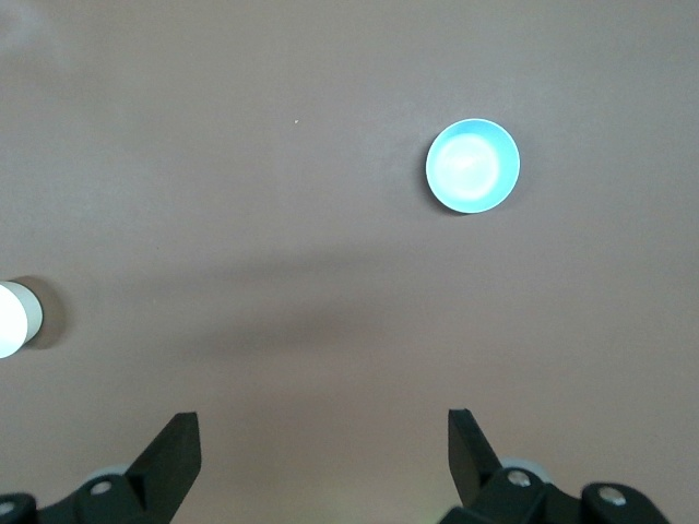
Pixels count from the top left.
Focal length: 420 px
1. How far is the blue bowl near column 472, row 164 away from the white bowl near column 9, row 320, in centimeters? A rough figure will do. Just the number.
70
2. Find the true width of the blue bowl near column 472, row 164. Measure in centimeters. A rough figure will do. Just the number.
12
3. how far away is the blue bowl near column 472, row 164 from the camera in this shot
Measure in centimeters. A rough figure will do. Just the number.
58
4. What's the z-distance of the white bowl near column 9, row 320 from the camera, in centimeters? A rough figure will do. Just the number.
60
